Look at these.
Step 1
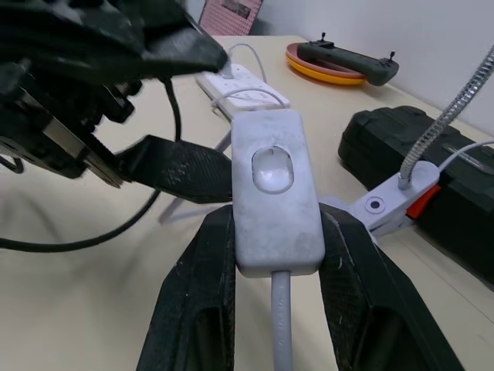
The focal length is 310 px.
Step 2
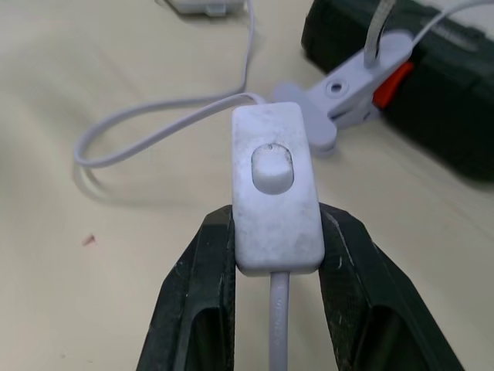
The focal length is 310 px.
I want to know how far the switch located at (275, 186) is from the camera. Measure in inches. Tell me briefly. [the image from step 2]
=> It's about 3.3 inches away.
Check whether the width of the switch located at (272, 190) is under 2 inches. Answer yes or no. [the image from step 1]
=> yes
